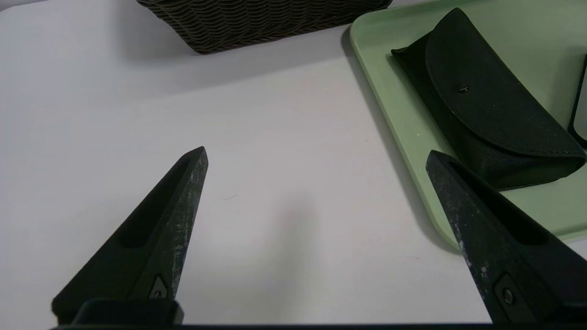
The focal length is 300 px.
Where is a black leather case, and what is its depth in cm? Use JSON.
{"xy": [510, 141], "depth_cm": 21.7}
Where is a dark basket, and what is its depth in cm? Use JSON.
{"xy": [217, 24], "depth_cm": 28.4}
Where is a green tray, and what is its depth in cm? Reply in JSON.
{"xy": [533, 30], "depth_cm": 31.3}
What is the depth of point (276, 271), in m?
0.217
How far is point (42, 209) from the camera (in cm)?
25.2
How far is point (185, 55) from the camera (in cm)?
32.8
